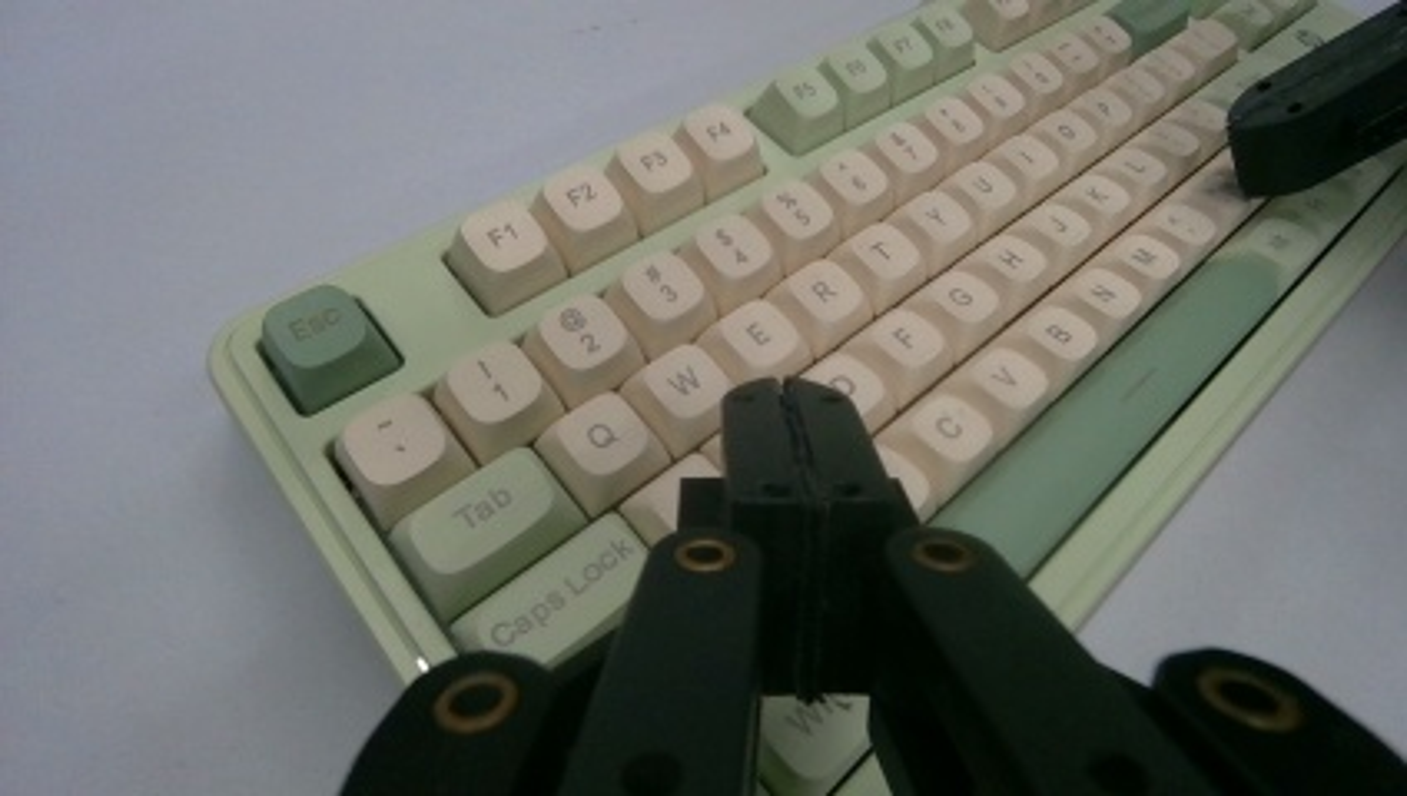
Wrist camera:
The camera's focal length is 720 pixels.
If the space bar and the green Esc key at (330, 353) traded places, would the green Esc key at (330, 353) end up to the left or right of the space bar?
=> right
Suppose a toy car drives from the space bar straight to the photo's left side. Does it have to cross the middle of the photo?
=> yes
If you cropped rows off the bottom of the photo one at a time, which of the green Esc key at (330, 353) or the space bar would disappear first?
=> the space bar
